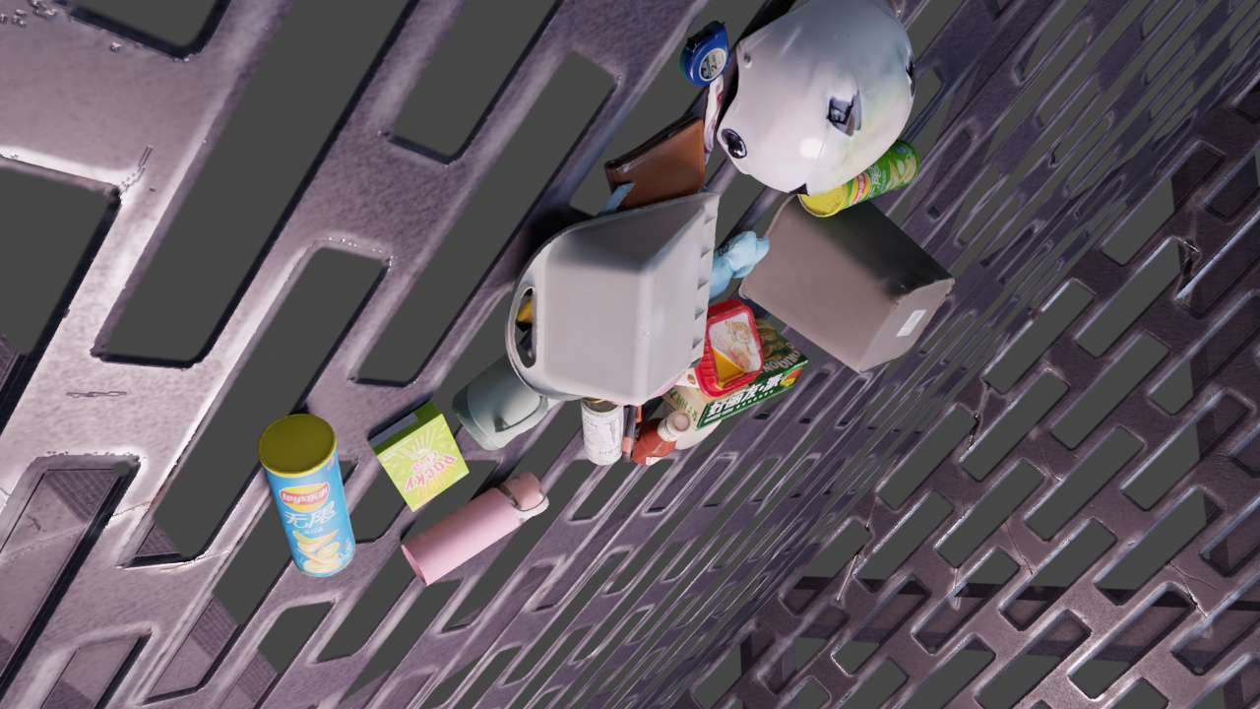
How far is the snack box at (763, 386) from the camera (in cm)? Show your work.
Opposite edges: (692, 428), (793, 345)
True span parallel to the image plane ≈ 19.8 cm
Span in pixels = √((793 − 692)² + (428 − 345)²) = 131 px
Focal length ≈ 900 px
Depth = focal length × true span / span in pixels = 900 × 19.8 / 131 = 136.0 cm
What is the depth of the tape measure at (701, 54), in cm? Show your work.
Opposite edges: (706, 25), (706, 85)
True span parallel to the image plane ≈ 6.1 cm
Span in pixels = 85 − 25 = 60 px
Depth = focal length × true span / span in pixels = 900 × 6.1 / 60 = 91.5 cm
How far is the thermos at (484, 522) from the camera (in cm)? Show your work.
Opposite edges: (410, 566), (540, 485)
True span parallel to the image plane ≈ 20.6 cm
Span in pixels = √((540 − 410)² + (566 − 485)²) = 153 px
Depth = focal length × true span / span in pixels = 900 × 20.6 / 153 = 121.2 cm
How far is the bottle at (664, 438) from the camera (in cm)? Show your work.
Opposite edges: (630, 455), (689, 416)
True span parallel to the image plane ≈ 10.5 cm
Span in pixels = √((689 − 630)² + (455 − 416)²) = 71 px
Depth = focal length × true span / span in pixels = 900 × 10.5 / 71 = 133.1 cm
